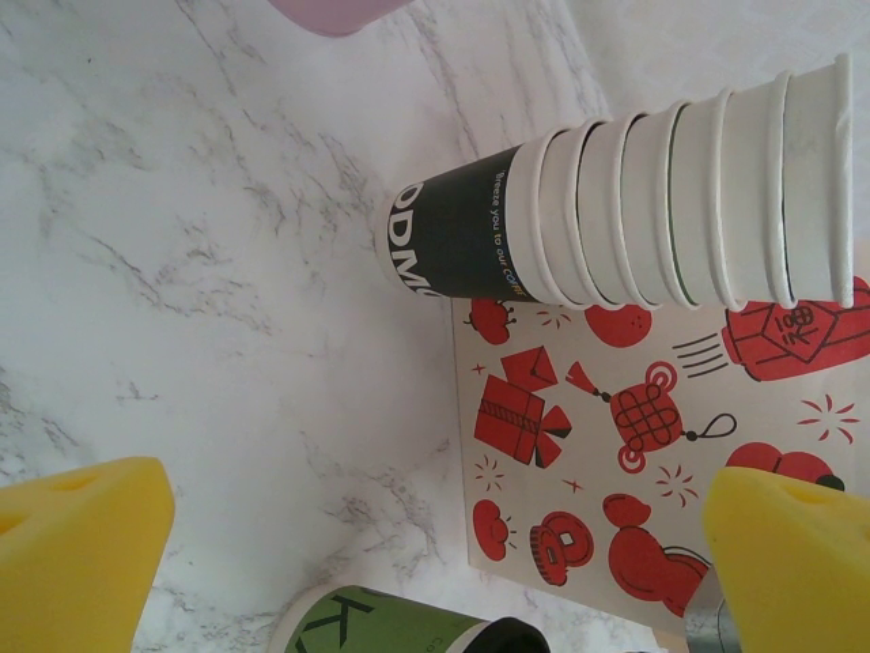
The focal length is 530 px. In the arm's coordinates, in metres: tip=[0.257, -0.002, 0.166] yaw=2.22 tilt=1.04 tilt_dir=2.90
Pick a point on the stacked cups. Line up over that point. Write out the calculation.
Stacked cups: at (680, 191)
Spot straight below the gripper: (96, 417)
Gap right in the picture: about 0.124 m
Gap up in the picture: about 0.083 m
Picture right, in the arm's axes = (cos(yaw), sin(yaw)) = (cos(2.22), sin(2.22)) = (-0.605, 0.797)
Picture up, in the arm's axes = (-sin(yaw), cos(yaw)) = (-0.797, -0.605)
Move = gap right * picture right + gap up * picture up = 0.124 * (-0.605, 0.797) + 0.083 * (-0.797, -0.605) = (-0.141, 0.049) m
New position = tip + move = (0.257, -0.002) + (-0.141, 0.049) = (0.116, 0.047) m
Length of the move = sqrt((-0.141)^2 + 0.049^2) = 0.149 m
Lined up to begin with (within 0.02 m)? 0.149 >= 0.02, so no
